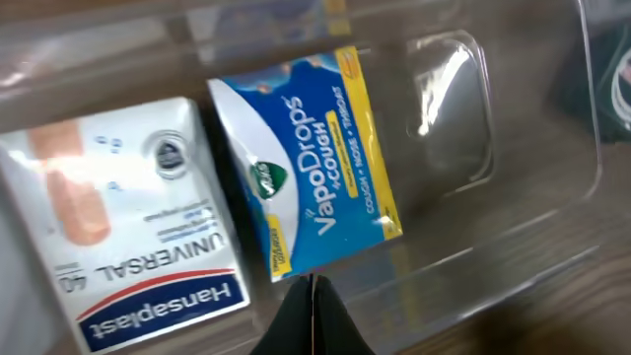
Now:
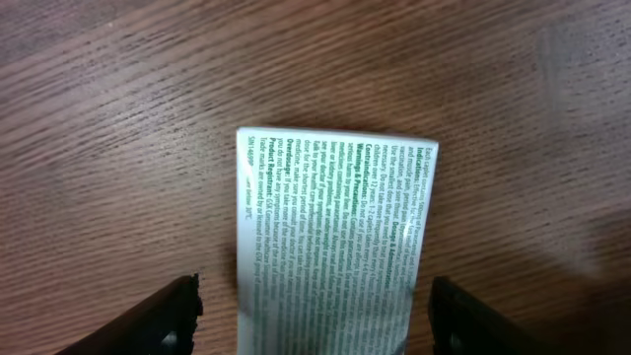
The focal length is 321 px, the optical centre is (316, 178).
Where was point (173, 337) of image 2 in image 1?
on the gripper
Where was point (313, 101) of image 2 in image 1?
out of view
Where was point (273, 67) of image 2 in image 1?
out of view
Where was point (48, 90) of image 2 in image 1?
out of view
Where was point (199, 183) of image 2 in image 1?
out of view
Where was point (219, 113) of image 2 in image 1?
out of view
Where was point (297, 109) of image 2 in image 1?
out of view
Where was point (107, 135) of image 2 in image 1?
out of view
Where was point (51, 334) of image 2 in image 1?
out of view
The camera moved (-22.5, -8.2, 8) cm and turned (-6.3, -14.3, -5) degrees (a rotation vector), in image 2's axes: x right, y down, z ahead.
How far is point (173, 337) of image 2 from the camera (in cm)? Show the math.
Match in image 1: it moves with the camera, so can't triangulate
Depth by eye ≈ 8.1 cm
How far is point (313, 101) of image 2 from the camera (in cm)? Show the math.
Match in image 1: out of view, so can't triangulate
Depth by eye ≈ 10.4 cm
